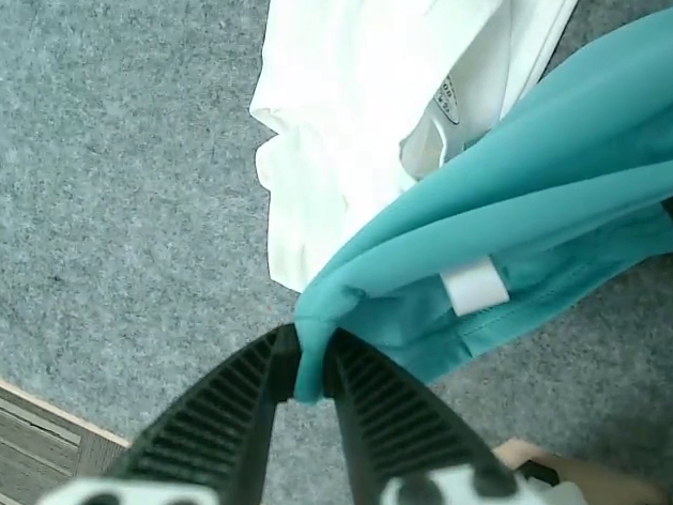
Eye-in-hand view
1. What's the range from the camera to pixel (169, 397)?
27.6 centimeters
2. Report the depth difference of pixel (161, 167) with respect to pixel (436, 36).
10.3 centimeters
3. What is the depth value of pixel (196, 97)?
26.0 centimeters
